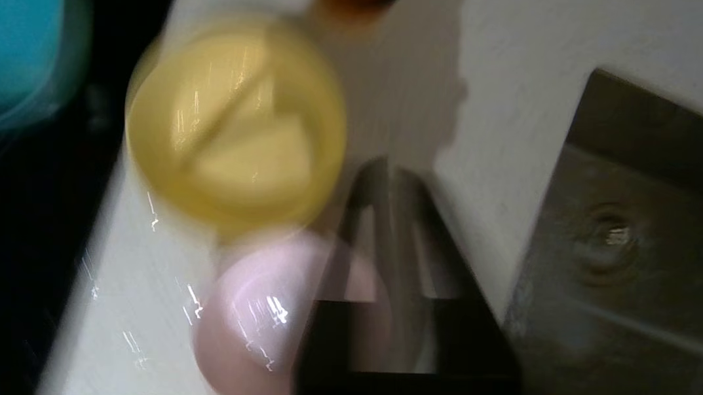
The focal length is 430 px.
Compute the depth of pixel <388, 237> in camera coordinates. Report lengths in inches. Roughly 11.2 in
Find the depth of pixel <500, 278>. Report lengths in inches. Roughly 12.9 in
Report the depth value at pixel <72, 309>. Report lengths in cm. Roughly 27.2 cm
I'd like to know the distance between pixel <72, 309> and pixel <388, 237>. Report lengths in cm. Roughly 21.1 cm
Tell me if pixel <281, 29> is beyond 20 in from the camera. No
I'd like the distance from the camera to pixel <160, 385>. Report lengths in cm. Roughly 29.1 cm
